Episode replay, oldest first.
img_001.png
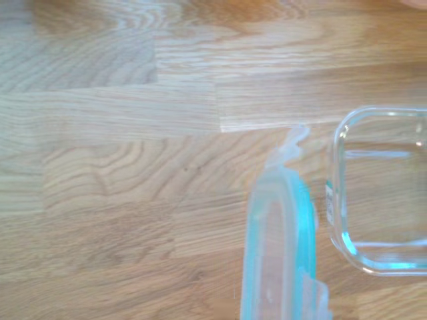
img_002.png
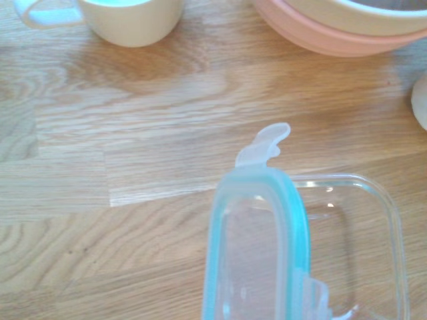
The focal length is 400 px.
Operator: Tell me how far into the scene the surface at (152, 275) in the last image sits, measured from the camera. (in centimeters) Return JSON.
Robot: {"value_cm": 32.0}
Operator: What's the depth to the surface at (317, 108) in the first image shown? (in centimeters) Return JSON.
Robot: {"value_cm": 37.3}
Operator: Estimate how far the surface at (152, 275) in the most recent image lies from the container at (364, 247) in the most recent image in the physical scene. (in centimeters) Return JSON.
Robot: {"value_cm": 17.6}
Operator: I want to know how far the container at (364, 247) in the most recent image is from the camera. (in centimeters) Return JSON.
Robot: {"value_cm": 33.7}
